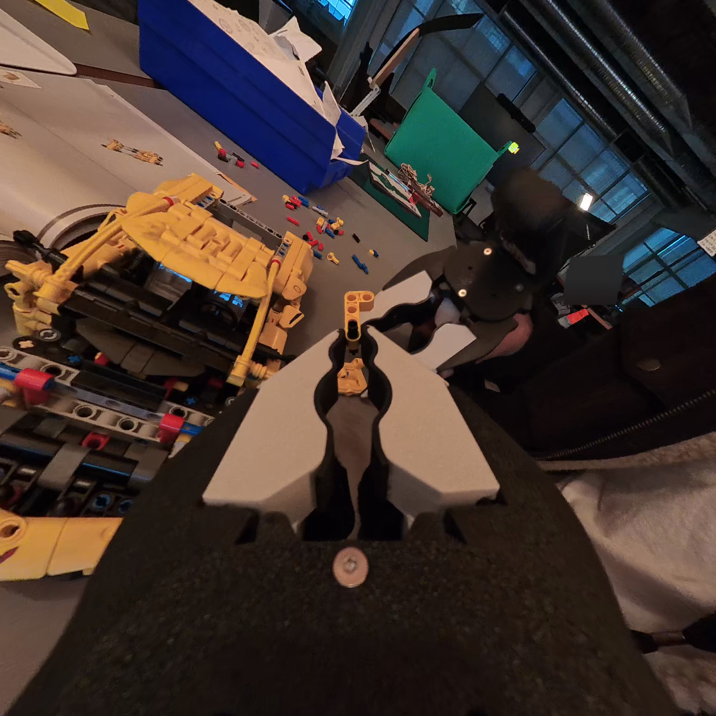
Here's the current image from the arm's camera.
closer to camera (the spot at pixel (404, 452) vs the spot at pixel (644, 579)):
the spot at pixel (404, 452)
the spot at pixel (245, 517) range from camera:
6 cm
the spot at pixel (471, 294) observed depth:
24 cm
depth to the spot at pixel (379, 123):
249 cm
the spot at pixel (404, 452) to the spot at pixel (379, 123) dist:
312 cm
